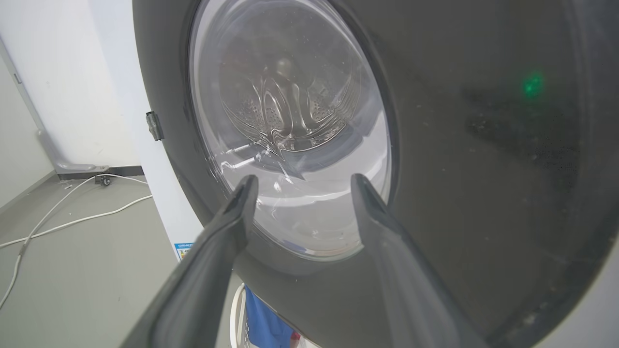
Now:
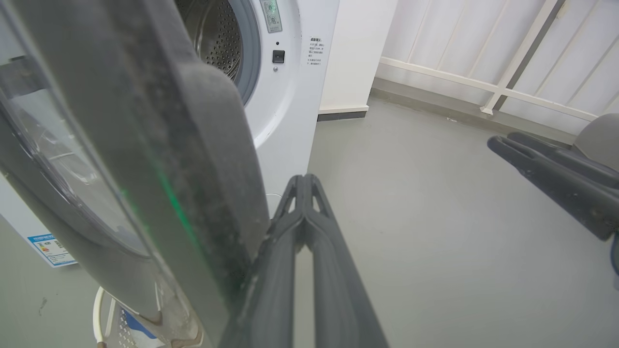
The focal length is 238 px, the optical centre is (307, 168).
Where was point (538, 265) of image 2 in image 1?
out of view
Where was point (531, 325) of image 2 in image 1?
out of view
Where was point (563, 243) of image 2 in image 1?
out of view
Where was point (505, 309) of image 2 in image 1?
out of view
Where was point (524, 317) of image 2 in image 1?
out of view
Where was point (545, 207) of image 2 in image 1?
out of view
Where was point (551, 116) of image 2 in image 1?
out of view
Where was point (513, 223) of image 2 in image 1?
out of view
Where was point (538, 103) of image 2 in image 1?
out of view
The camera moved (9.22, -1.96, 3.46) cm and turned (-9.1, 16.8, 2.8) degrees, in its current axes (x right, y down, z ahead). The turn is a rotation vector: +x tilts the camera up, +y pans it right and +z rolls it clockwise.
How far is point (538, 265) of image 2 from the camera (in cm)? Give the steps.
Same point in image 1: out of view, so can't triangulate
Depth by eye ~ 73.9 cm
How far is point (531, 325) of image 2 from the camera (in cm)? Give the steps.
Same point in image 1: out of view, so can't triangulate
Depth by eye ~ 58.8 cm
